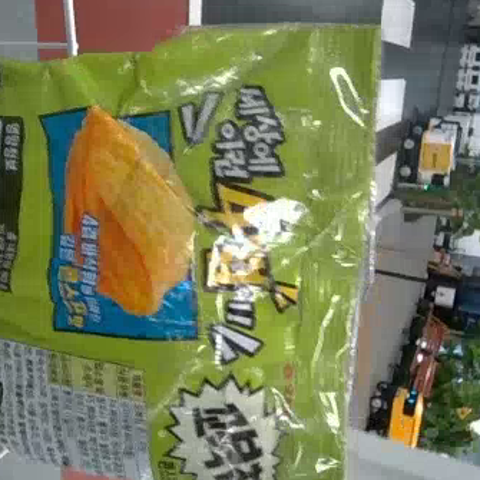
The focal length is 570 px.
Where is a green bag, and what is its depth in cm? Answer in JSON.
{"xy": [122, 208], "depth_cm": 16.9}
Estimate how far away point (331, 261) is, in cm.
16.9
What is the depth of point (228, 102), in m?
0.16
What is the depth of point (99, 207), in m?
0.17
